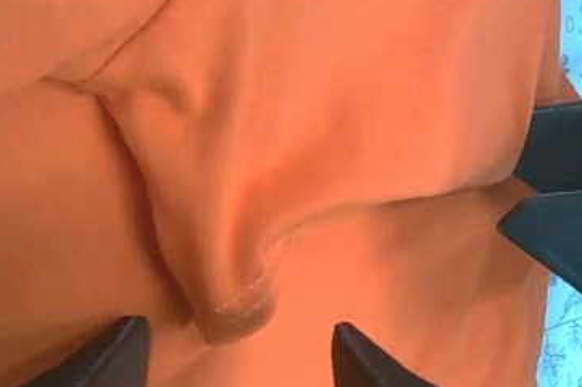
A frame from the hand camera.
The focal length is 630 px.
Question: Estimate the distance from the fingertips to the cloth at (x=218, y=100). (Unit: inches)
Answer: 2.1

